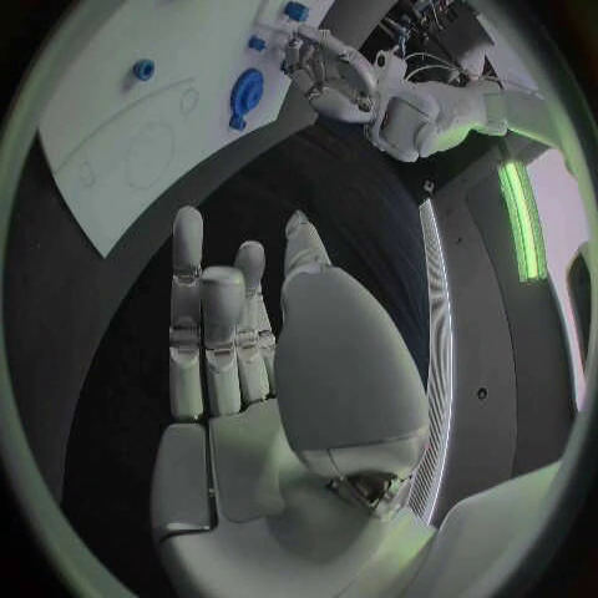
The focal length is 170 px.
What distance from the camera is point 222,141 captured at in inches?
8.13

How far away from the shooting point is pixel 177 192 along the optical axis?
0.195 meters

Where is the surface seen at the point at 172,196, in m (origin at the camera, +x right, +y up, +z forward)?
(-0.176, 0.119, 0.189)

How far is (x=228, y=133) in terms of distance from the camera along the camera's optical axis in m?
0.206

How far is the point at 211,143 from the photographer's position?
0.188 metres

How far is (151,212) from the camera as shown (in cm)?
16.4

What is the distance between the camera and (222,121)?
0.575 feet

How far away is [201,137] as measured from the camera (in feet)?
0.534

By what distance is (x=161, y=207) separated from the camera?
0.179 m

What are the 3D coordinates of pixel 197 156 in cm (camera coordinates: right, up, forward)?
(-13.6, 16.0, 18.1)

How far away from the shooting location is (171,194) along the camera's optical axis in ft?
0.605
